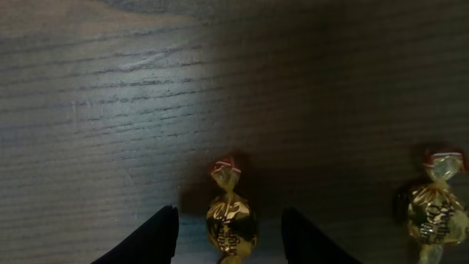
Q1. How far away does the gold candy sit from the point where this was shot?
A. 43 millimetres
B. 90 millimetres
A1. B

